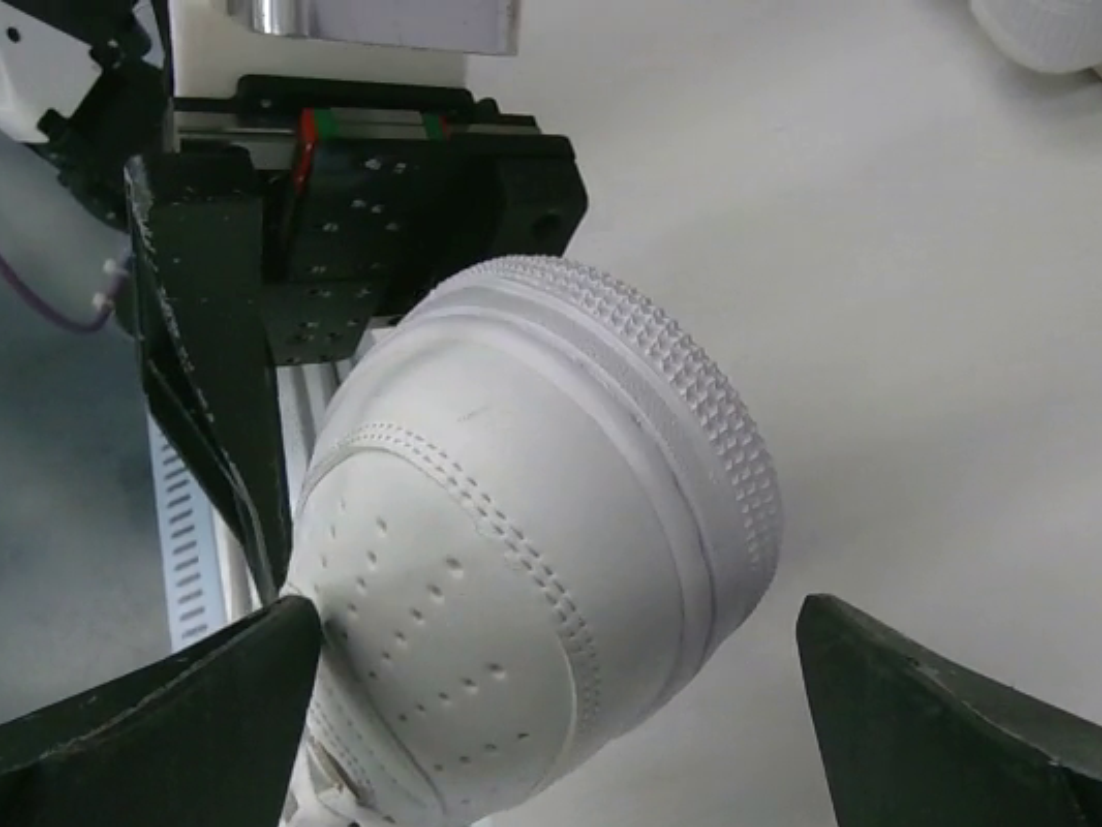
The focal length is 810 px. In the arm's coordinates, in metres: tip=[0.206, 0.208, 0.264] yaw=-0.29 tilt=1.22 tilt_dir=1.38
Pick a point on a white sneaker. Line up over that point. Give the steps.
White sneaker: at (540, 507)
Spot straight below the gripper: (558, 613)
Error right in the picture ~ 0.008 m (measured in the arm's xy plane; from this camera angle, the point appears left of the landing spot)
Error up in the picture ~ 0.007 m
Picture right, in the arm's axes = (cos(yaw), sin(yaw)) = (cos(-0.29), sin(-0.29)) = (0.958, -0.286)
Picture up, in the arm's axes = (-sin(yaw), cos(yaw)) = (0.286, 0.958)
Move = error right * picture right + error up * picture up = 0.008 * (0.958, -0.286) + 0.007 * (0.286, 0.958) = (0.010, 0.004) m
Target = tip + move = (0.206, 0.208) + (0.010, 0.004) = (0.216, 0.212) m
Distance to move = sqrt(0.010**2 + 0.004**2) = 0.011 m
Lined up before the move (within 0.02 m)? 0.011 < 0.02, so yes
